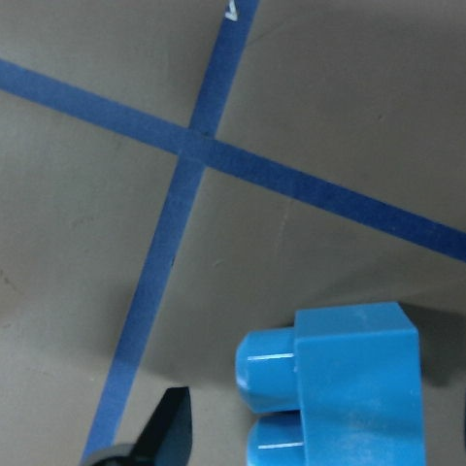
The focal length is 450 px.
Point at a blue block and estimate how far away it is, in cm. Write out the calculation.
Pixel: (343, 369)
Edge pixels: (241, 393), (420, 383)
Size in the image = √((420 − 241)² + (393 − 383)²) = 179 px
Real size ≈ 5.8 cm
Distance = focal length × real size / size in the image = 450 × 5.8 / 179 = 14.6 cm
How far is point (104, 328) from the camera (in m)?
0.17
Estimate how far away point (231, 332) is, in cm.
16.9
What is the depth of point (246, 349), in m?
0.15
